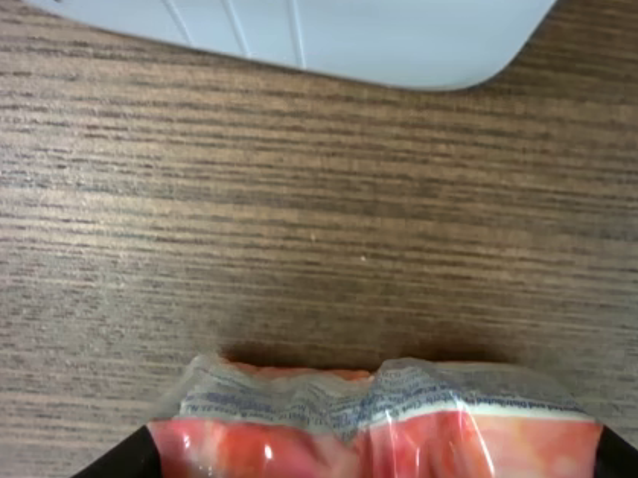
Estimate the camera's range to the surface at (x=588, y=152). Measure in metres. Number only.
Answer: 0.095
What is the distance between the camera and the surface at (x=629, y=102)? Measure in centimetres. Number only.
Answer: 9.4
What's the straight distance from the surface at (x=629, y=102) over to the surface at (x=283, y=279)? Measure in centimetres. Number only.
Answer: 8.0
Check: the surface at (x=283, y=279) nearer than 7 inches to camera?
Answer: Yep.
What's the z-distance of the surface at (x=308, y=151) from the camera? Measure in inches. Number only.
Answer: 4.0
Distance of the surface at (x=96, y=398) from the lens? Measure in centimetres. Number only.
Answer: 10.7
